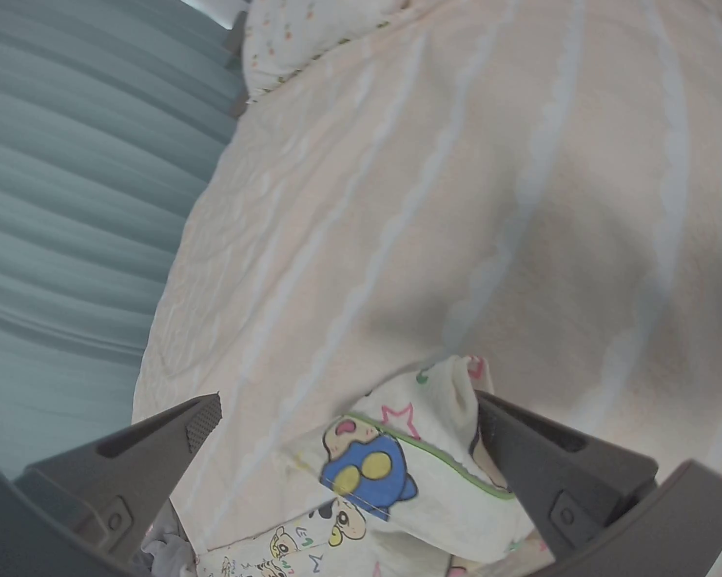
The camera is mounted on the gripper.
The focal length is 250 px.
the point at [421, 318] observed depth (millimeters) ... 148
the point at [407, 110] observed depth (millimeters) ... 197
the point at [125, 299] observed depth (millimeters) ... 934
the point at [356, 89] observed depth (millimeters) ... 258
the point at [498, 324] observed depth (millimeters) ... 121
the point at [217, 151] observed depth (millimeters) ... 998
